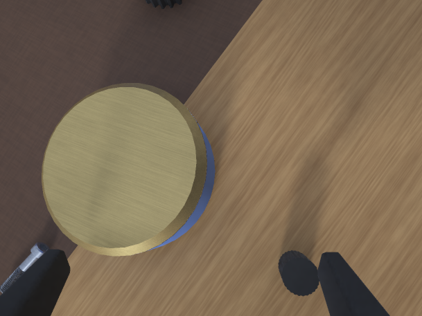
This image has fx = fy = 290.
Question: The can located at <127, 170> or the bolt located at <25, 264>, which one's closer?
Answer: The can.

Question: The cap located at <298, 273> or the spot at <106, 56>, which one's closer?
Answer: The cap located at <298, 273>.

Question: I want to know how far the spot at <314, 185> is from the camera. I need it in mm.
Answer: About 156 millimeters.

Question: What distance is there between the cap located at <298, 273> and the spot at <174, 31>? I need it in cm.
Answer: About 15.5 centimeters.

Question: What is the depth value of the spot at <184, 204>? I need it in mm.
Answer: About 130 millimeters.

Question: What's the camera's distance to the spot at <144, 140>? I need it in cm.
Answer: About 13.8 centimeters.

